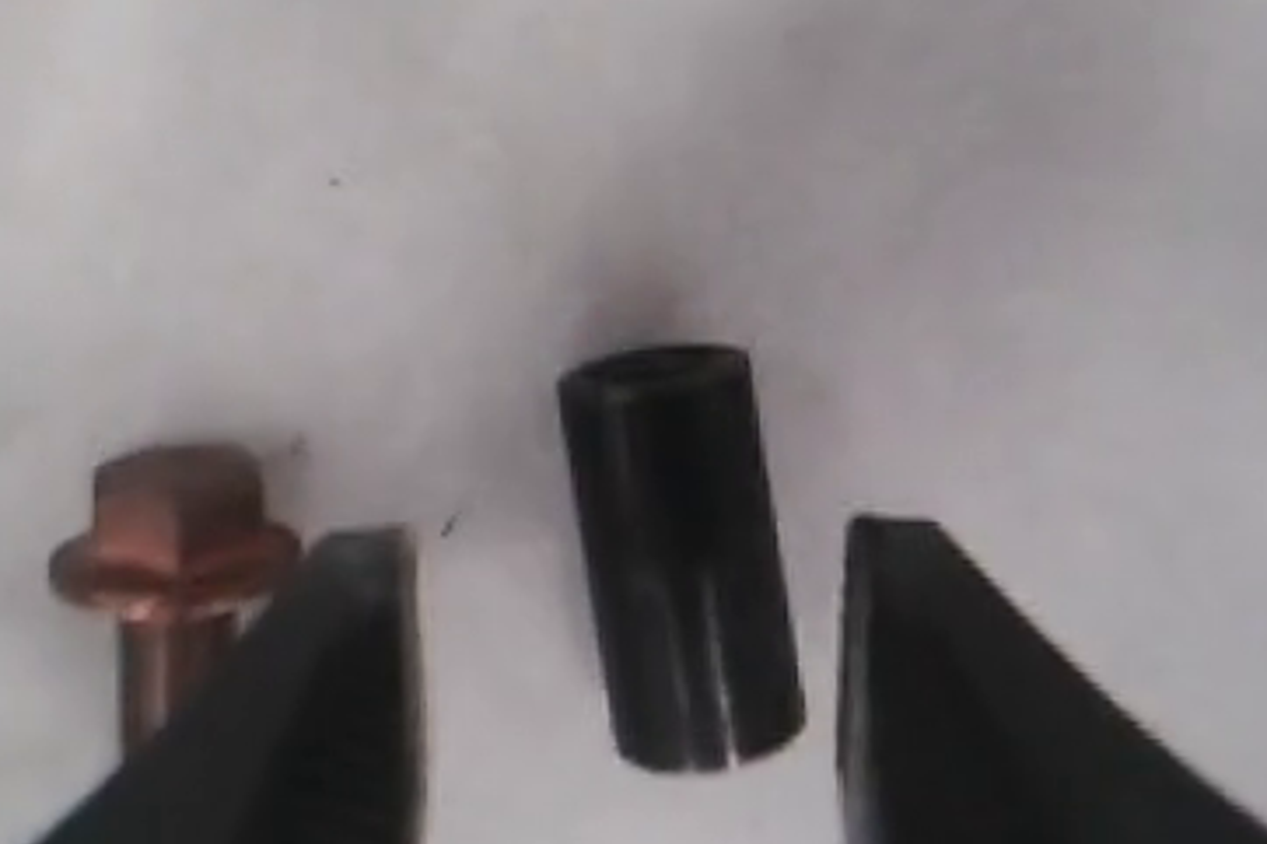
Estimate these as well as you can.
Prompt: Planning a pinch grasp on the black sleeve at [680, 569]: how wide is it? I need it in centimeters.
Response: Around 1.6 cm, I'd say.

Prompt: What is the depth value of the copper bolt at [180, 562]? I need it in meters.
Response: Its depth is about 0.133 m.

